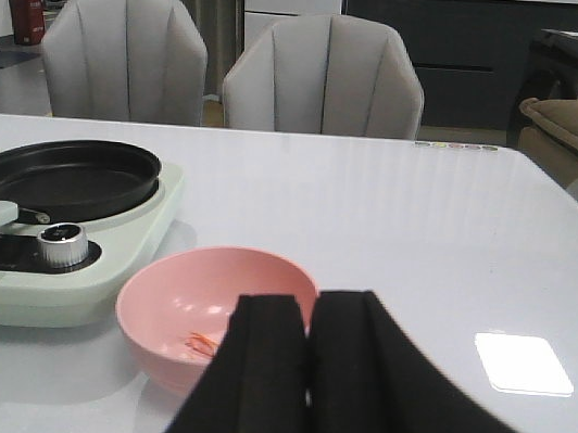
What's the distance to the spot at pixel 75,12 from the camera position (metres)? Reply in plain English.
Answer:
1.621 meters or so.
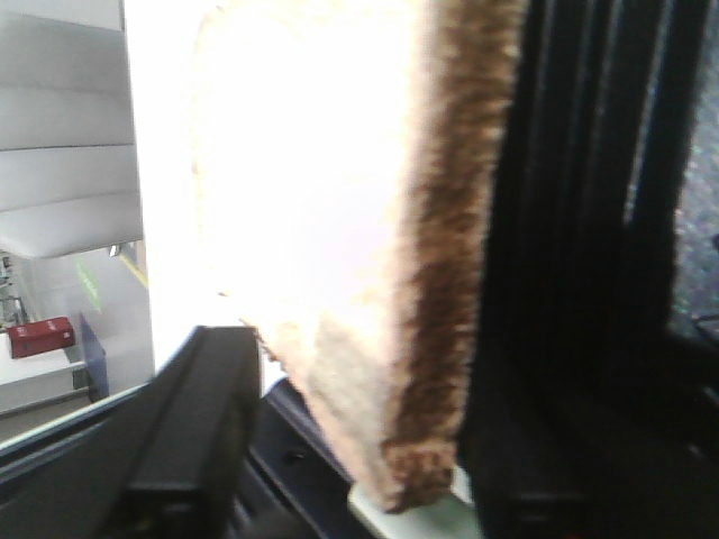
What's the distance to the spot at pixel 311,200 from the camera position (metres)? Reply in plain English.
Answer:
0.109 meters or so.
